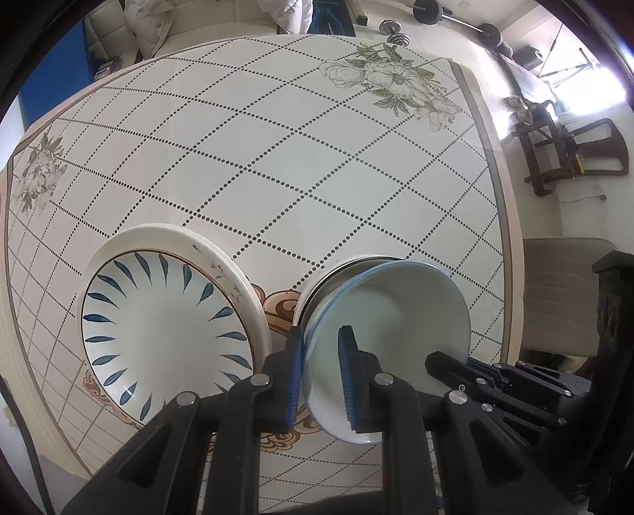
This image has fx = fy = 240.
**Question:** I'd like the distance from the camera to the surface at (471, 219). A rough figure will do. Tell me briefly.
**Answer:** It's 251 mm away.

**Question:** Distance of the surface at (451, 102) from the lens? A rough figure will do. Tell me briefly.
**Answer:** That's 240 mm.

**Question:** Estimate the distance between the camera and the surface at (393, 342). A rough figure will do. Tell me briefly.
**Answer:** 178 mm or so.

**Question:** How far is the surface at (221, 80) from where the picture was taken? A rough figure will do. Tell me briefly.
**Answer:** It's about 190 mm away.

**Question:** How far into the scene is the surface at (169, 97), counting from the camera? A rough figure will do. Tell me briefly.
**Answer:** I'd say 180 mm.

